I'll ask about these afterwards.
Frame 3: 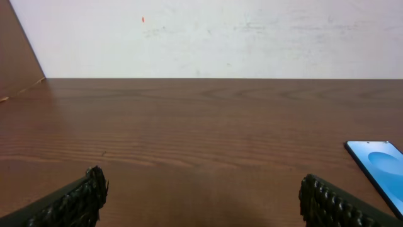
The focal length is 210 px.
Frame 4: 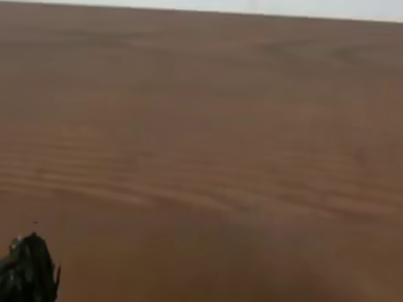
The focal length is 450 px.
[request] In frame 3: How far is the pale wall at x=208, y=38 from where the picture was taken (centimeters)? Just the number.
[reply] 55.7
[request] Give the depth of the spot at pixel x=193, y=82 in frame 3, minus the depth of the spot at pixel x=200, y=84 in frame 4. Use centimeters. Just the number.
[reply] 13.3
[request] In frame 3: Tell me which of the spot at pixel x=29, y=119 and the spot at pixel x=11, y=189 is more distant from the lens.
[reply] spot at pixel x=29, y=119
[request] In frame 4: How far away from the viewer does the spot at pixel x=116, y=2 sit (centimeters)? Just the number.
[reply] 62.7
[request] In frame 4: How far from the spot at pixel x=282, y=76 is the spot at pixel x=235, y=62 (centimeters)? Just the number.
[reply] 5.9
